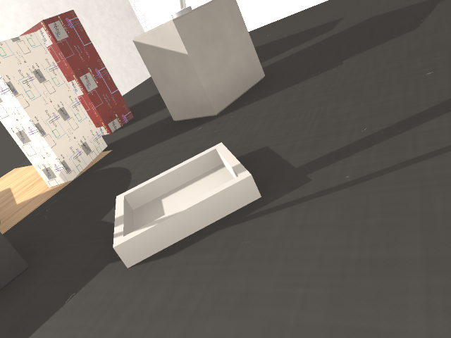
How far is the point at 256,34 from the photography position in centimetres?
91.6

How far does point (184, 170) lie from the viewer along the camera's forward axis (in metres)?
0.294

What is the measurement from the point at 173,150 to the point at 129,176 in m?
0.054

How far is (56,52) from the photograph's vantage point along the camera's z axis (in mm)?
551

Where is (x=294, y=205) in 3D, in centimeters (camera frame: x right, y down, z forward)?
(4.0, 2.1, 21.3)

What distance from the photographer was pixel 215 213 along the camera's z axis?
0.232m

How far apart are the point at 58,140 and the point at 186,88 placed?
0.555 feet

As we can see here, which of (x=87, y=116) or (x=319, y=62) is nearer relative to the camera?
(x=319, y=62)

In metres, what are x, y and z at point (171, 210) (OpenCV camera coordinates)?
(-0.039, 0.030, 0.266)

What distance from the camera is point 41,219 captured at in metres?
0.377

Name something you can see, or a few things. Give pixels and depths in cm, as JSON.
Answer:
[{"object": "tray", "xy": [175, 195], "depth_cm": 28.5}]

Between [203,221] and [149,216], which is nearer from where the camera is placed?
[203,221]

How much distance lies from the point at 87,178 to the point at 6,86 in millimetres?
131

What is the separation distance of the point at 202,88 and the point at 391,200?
28.7cm

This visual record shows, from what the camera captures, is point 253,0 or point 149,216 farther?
point 253,0

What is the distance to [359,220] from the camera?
18.0cm

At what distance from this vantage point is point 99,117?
0.589 m

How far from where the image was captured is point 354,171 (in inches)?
8.57
